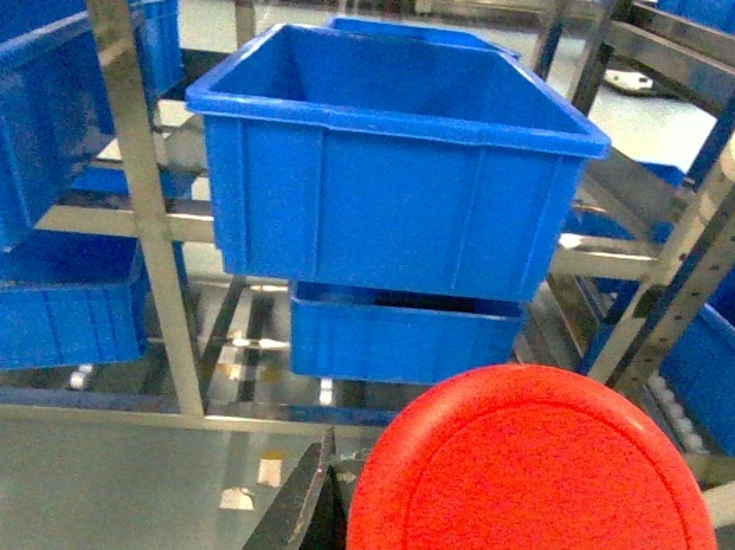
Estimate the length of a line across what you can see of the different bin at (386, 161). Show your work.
Real size ~ 32.3 cm
Opposite edges: (207, 143), (578, 182)
Size in pixels = sqrt((578 - 207)**2 + (182 - 143)**2) = 373 px
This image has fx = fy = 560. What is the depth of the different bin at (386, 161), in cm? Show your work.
Depth = focal length * real size / size in pixels = 560 * 32.3 / 373 = 48.5 cm
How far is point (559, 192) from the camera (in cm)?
50.2
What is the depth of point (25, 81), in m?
0.549
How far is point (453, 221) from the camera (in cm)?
51.4
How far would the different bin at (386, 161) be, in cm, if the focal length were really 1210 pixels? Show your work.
Depth = focal length * real size / size in pixels = 1210 * 32.3 / 373 = 104.8 cm
